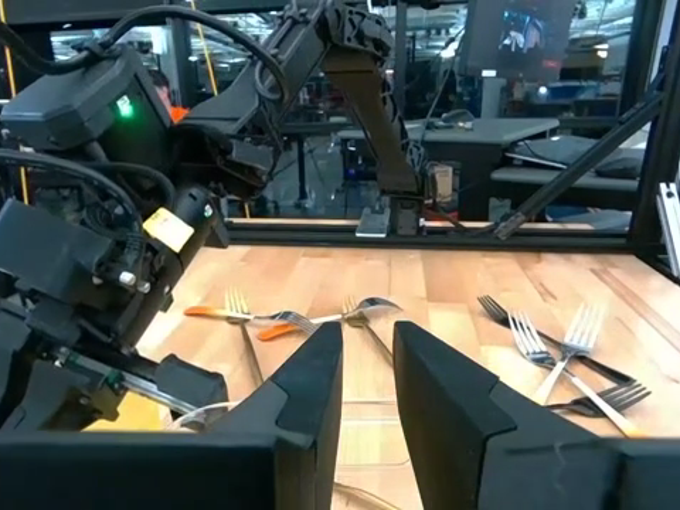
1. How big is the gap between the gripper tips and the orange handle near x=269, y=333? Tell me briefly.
approx 39.1 cm
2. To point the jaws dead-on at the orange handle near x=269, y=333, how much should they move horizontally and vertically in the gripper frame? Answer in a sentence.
Move the gripper 6.8 cm to the left and 18.6 cm down.
